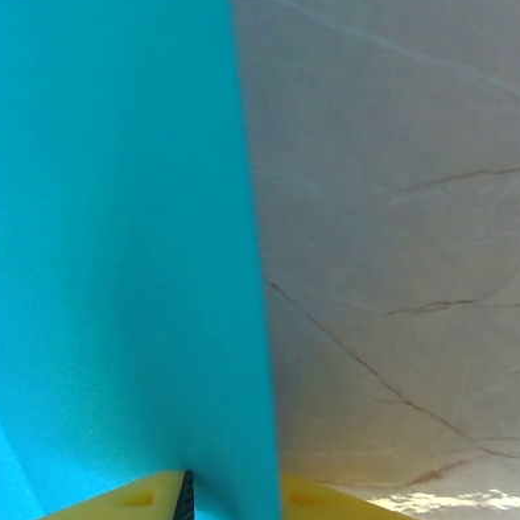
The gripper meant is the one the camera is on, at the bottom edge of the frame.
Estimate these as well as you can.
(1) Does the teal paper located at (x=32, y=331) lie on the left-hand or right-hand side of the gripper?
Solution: Going by the photo, left.
